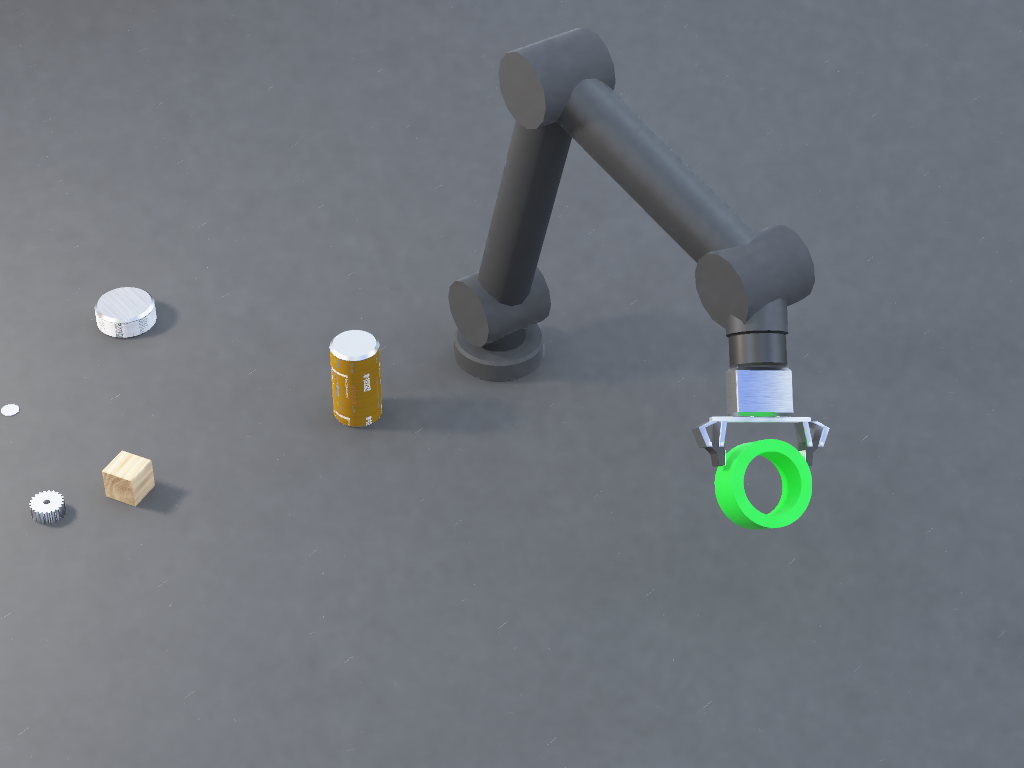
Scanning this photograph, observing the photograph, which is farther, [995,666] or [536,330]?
[536,330]

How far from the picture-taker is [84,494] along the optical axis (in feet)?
8.37

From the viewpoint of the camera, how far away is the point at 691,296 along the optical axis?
9.519 ft

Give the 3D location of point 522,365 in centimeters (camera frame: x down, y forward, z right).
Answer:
(-2.6, 273.0, 1.5)

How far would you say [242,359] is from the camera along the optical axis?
277.5 cm

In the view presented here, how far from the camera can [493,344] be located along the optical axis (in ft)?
8.96

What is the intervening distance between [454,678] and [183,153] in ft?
4.06

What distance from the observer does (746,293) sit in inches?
90.37

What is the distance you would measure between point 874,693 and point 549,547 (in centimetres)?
44.8

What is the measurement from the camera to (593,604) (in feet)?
7.88

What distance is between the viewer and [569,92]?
7.726ft

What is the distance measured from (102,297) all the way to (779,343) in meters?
1.04

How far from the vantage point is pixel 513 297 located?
2667mm

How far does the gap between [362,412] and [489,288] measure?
0.24m

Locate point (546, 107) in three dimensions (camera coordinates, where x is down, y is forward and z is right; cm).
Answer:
(-33.0, 234.2, 4.1)

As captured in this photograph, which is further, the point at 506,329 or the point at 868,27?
the point at 868,27
